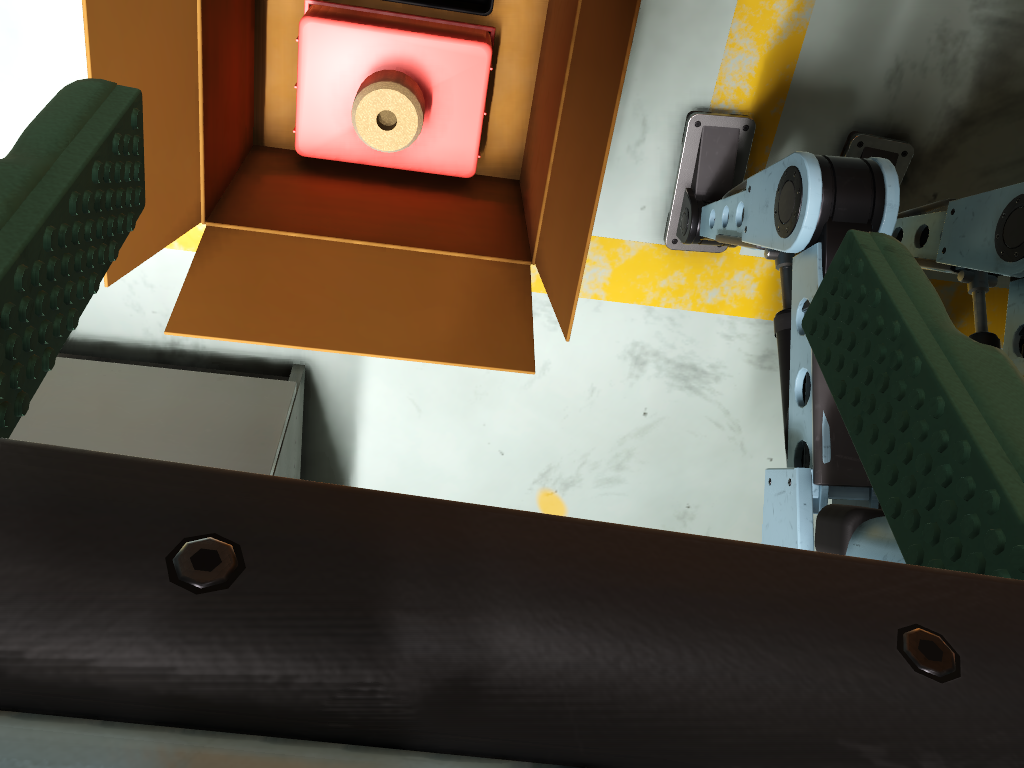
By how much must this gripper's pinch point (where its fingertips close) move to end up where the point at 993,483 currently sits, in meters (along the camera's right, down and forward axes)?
(0.057, 0.039, -0.042)

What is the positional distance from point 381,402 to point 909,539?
1.38m

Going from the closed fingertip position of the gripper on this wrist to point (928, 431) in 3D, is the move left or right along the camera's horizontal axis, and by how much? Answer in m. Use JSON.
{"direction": "right", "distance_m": 0.056}

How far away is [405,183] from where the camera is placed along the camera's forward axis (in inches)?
47.77

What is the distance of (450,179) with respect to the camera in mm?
1253

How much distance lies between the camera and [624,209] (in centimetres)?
132.8

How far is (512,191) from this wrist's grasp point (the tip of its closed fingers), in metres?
1.12

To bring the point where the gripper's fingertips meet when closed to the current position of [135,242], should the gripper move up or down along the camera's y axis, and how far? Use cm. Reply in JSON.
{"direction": "up", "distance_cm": 10.7}

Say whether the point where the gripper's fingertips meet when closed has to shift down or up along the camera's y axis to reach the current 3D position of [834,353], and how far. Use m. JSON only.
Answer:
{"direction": "down", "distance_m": 0.022}

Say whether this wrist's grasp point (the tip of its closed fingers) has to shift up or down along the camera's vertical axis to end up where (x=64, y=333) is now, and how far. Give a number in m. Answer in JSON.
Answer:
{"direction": "down", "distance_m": 0.021}

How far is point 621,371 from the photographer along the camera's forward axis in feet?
4.82

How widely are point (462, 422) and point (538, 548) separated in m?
1.44

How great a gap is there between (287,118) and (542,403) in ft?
1.89

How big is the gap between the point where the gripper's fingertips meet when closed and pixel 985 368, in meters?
0.07

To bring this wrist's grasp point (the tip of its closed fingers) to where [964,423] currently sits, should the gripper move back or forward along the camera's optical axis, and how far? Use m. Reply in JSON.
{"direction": "back", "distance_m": 0.035}

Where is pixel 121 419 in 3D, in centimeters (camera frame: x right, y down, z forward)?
(-50.9, 4.6, 121.5)

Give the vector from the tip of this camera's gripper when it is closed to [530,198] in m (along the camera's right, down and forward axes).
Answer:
(0.024, -0.200, 0.991)

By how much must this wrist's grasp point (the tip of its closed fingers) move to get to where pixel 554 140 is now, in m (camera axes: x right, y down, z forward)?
(0.046, -0.229, 0.829)

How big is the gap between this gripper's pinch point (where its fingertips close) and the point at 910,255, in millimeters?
65

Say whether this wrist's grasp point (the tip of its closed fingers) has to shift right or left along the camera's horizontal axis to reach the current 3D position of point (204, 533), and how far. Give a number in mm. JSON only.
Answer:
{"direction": "left", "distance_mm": 19}
